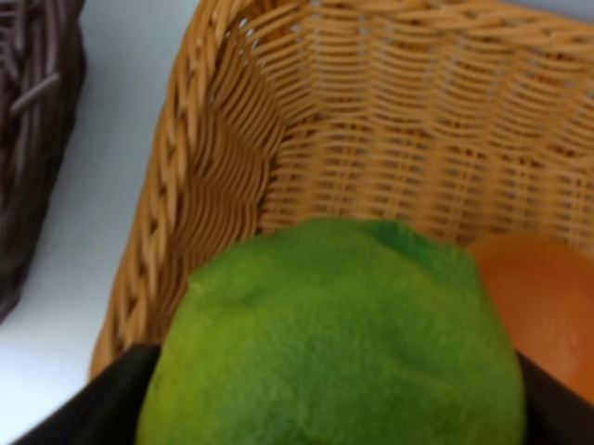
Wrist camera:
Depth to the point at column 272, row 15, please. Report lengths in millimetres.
196 mm
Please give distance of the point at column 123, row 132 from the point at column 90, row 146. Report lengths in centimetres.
1.6 cm
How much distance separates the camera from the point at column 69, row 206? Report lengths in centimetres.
24.8 cm
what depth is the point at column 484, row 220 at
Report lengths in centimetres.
23.0 cm
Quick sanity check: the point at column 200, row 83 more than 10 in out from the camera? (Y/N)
N
